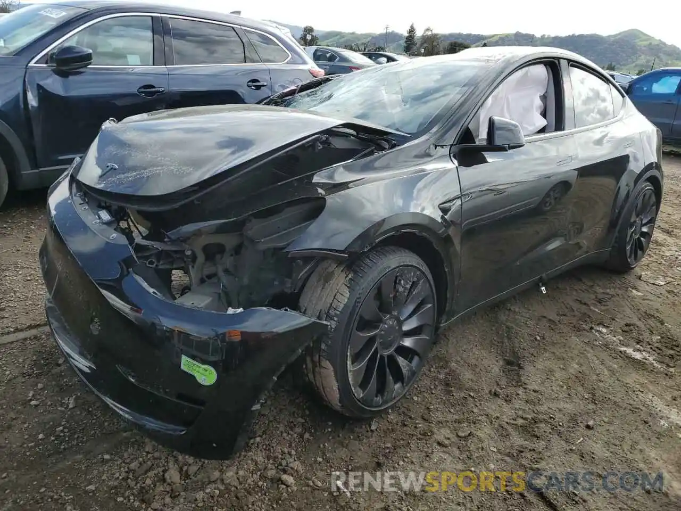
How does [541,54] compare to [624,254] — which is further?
[624,254]

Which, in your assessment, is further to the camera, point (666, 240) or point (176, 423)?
point (666, 240)

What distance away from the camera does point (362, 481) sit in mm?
2049

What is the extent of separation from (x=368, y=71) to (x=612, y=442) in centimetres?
255

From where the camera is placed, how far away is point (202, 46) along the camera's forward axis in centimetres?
479

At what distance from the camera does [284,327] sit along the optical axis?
1758 millimetres

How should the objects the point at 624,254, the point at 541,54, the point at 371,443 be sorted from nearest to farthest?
the point at 371,443
the point at 541,54
the point at 624,254

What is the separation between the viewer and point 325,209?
199 cm

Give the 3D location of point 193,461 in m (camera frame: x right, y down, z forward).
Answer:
(-0.57, 0.80, 2.06)

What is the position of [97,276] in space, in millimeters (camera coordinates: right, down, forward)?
(-834, 72, 1832)

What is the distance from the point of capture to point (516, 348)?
3043mm

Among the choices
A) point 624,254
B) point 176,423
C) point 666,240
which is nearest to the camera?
point 176,423

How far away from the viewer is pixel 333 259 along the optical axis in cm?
197

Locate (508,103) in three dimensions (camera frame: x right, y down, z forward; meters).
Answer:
(0.91, -0.82, 2.89)

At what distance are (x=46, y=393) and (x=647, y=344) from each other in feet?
10.8

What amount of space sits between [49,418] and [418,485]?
1.53m

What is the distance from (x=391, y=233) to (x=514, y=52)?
1.57m

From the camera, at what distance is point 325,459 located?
7.00 feet

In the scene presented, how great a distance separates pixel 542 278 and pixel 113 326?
247 centimetres

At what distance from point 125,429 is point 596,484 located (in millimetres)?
1910

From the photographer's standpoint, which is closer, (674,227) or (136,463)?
(136,463)

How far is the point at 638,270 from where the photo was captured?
432 centimetres

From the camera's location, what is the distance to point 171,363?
1.75 m
